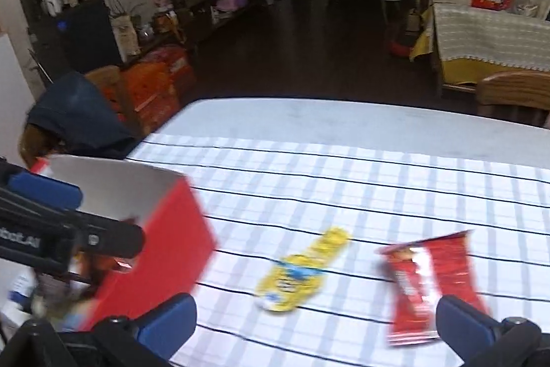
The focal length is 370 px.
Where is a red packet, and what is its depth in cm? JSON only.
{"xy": [432, 268], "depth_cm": 32.1}
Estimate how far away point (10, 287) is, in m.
0.363
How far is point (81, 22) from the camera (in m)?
1.617
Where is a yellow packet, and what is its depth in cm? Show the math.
Pixel: (293, 279)
Edges: (258, 305), (349, 236)
Apparent size = √((349 − 258)² + (305 − 236)²) = 114 px
True size ≈ 11.7 cm
Distance from the camera = focal length × true size / apparent size = 370 × 11.7 / 114 = 38.0 cm
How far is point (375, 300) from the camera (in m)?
0.341
